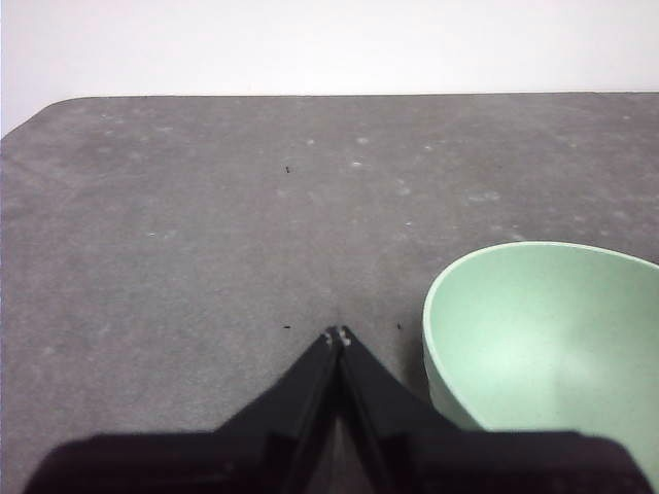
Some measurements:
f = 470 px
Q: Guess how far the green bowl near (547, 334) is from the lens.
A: 0.269 metres.
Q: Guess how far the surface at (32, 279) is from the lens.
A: 0.352 metres.
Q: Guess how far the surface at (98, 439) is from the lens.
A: 0.057 metres.
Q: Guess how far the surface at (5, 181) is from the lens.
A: 0.494 metres.
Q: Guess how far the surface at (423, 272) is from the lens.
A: 0.364 metres.
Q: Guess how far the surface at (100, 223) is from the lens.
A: 0.420 metres.
